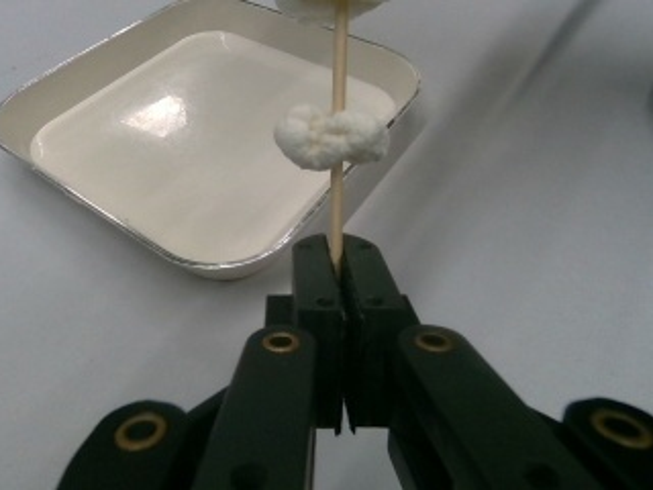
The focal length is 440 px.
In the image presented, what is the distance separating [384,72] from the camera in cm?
22.1

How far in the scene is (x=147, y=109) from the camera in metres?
0.210

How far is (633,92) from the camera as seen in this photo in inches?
9.32

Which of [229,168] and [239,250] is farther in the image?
[229,168]

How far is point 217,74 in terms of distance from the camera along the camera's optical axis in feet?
0.753

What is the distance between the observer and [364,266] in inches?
3.59

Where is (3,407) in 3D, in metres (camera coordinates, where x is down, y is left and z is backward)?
(0.049, 0.098, -0.125)

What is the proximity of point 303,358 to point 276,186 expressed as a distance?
12.4cm

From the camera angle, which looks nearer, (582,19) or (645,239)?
(645,239)

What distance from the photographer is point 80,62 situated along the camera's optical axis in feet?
0.671

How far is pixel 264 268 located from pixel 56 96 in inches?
5.57

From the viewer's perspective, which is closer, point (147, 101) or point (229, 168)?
point (229, 168)

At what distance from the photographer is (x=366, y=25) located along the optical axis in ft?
0.889

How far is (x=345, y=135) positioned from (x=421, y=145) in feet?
0.416

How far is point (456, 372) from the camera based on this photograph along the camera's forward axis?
0.064m

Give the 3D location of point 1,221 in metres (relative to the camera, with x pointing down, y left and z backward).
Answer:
(-0.009, 0.131, -0.166)

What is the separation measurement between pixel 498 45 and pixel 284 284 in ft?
0.654
